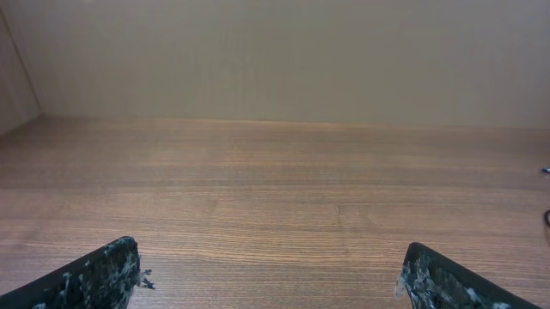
- depth offset the point at (x=198, y=63) relative to the point at (x=270, y=227): 23.0 cm
- the point at (x=76, y=135) distance from lens: 55.1 cm
- depth at the point at (x=277, y=14): 52.4 cm
- farther from viewpoint the point at (x=484, y=229) vs the point at (x=356, y=51): The point at (x=356, y=51)
- 3D dist the point at (x=277, y=14) to the point at (x=406, y=48): 26.0 cm
- range to the point at (x=406, y=48): 54.4 cm
- the point at (x=76, y=135) to the point at (x=270, y=227) dist: 45.9 cm
